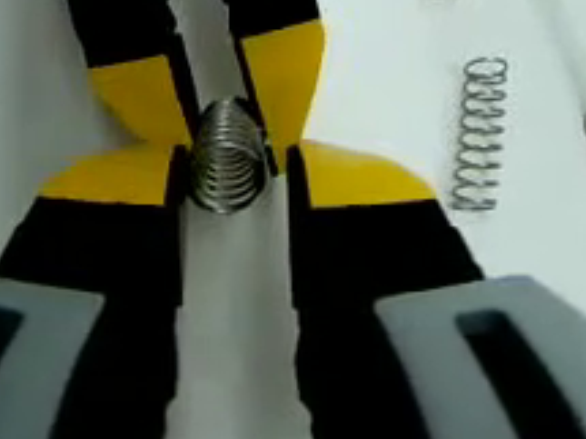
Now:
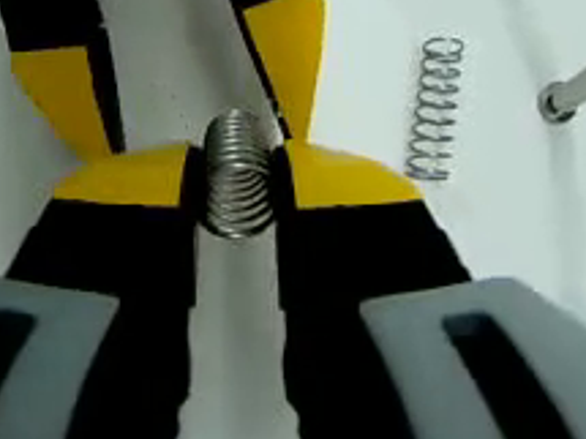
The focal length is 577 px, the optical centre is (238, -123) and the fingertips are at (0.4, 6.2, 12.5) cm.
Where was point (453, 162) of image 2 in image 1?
[500, 190]
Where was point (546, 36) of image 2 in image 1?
out of view
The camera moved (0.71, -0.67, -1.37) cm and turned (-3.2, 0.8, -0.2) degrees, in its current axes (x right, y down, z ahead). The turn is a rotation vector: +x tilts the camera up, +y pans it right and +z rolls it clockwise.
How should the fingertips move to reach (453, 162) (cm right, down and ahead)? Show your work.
Match in image 1: (500, 190)
Lens distortion: too large to triangulate
Depth ≈ 17.6 cm
Right of the camera ≈ 7.6 cm
Down from the camera ≈ 10.1 cm
From the fingertips = (right, down, depth) - fingertips = (7.6, 10.1, 17.6) - (0.4, 6.2, 12.5) = (7.2, 3.9, 5.1) cm
Between the fingers? no
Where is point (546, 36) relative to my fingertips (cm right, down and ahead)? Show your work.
Match in image 1: out of view, so can't triangulate
Depth ≈ 20.2 cm
Right of the camera ≈ 12.3 cm
Down from the camera ≈ 6.4 cm
From the fingertips = (right, down, depth) - fingertips = (12.3, 6.4, 20.2) - (0.4, 6.2, 12.5) = (11.9, 0.2, 7.7) cm
Between the fingers? no
